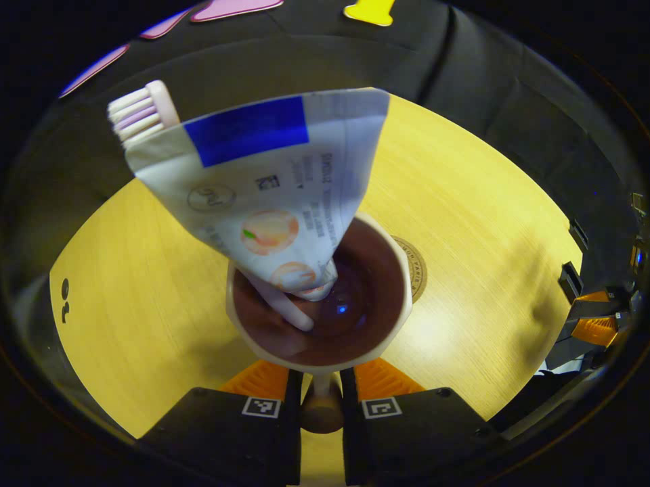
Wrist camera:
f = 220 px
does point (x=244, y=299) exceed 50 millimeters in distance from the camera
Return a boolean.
true
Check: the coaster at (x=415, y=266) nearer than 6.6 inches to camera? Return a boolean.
false
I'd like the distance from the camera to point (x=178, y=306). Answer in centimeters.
19.8 centimeters.
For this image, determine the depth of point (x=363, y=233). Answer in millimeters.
Its depth is about 99 millimeters.
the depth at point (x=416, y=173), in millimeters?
Its depth is about 303 millimeters.
